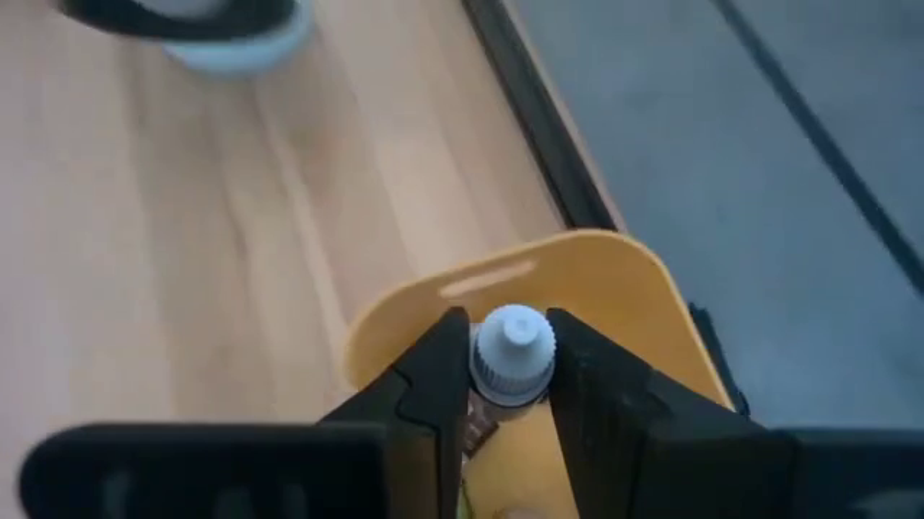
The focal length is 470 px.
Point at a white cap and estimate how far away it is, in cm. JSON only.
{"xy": [511, 362], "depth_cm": 8.3}
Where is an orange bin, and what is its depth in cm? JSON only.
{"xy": [588, 273], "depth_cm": 24.1}
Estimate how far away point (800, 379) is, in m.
1.158
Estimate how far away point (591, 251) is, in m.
0.224
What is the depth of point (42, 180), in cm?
28.3
